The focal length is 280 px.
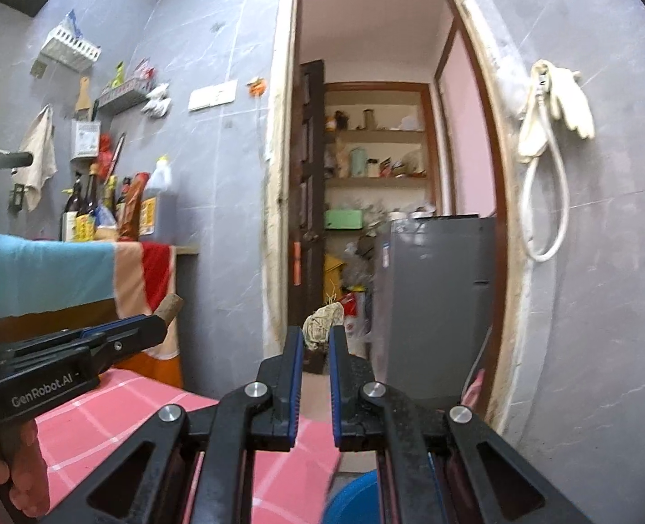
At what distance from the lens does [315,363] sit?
5.205 feet

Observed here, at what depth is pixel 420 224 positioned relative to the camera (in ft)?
3.437

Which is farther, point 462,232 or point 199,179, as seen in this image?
point 462,232

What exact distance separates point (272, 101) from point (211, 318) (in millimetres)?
683

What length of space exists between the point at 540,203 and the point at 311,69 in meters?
1.623

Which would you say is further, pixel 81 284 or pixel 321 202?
pixel 321 202

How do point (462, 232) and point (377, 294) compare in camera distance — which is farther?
point (377, 294)

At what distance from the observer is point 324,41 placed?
5.234 ft

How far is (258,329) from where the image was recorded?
29.86 inches

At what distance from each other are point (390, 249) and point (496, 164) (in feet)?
1.736

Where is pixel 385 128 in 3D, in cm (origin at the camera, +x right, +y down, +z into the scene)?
(48.2, -100.4, 189.8)

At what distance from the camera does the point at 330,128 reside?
196.1cm

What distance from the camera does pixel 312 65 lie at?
1.555m

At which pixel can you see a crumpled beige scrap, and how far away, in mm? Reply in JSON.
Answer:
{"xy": [322, 322], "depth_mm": 136}

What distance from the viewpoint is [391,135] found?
193.9 cm

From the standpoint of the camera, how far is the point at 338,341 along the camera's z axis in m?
0.109

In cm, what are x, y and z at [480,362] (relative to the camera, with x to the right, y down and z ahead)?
(68.7, 42.9, 101.2)

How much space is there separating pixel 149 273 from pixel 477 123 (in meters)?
1.557

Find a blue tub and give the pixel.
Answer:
[355,518]
